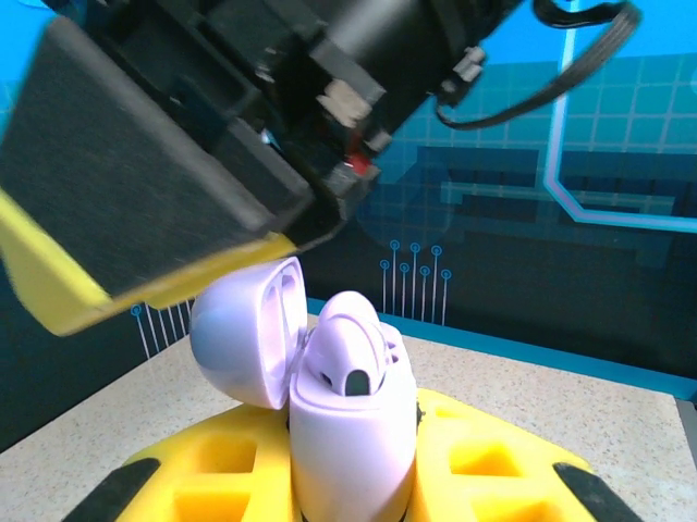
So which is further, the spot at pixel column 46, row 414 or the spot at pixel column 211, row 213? spot at pixel column 46, row 414
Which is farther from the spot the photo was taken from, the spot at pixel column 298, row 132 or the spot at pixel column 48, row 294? spot at pixel column 298, row 132
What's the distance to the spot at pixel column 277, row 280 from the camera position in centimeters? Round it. 7
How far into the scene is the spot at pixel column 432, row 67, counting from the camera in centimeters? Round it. 12
